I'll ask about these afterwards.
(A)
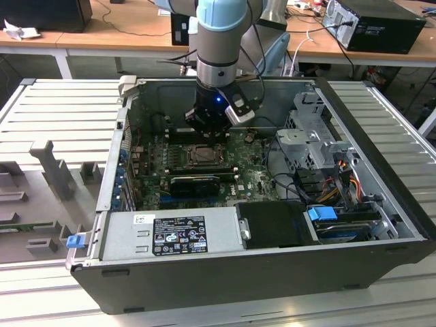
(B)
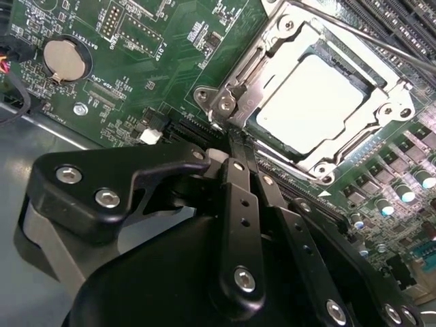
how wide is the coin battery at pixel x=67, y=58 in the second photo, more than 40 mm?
no
